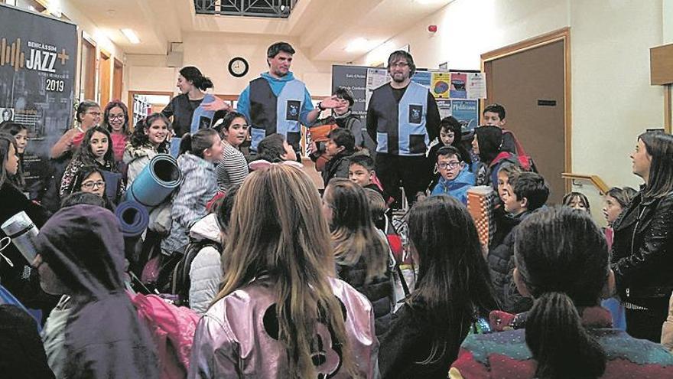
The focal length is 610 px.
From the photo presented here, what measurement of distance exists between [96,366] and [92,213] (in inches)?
15.7

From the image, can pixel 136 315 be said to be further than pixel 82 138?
No

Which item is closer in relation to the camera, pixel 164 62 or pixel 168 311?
pixel 168 311

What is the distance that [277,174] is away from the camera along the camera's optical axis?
1.41m

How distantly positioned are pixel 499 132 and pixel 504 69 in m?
3.45

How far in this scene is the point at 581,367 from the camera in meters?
1.17

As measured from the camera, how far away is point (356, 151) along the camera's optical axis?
4.80 metres

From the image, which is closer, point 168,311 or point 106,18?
point 168,311

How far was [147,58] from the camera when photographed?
527 inches

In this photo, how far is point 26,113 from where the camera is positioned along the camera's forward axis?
4359 mm

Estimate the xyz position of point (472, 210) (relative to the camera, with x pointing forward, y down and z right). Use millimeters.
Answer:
(3787, 133, 846)

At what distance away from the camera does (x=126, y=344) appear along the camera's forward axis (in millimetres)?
1505

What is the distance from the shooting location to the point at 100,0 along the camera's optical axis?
860 centimetres

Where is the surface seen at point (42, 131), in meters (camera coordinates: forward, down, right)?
(4.48, -0.43, -2.17)

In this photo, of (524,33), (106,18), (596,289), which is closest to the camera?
(596,289)

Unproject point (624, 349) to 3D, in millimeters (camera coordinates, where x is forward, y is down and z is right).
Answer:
(1205, 317, 571)

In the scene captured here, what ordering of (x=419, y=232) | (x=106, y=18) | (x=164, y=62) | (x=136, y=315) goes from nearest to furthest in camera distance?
(x=136, y=315)
(x=419, y=232)
(x=106, y=18)
(x=164, y=62)

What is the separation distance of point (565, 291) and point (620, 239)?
1.91 metres

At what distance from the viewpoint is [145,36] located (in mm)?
11242

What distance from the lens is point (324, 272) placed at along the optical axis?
4.66ft

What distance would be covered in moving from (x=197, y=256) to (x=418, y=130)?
349cm

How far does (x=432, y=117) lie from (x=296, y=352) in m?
4.33

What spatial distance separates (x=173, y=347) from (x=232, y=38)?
12.8 m
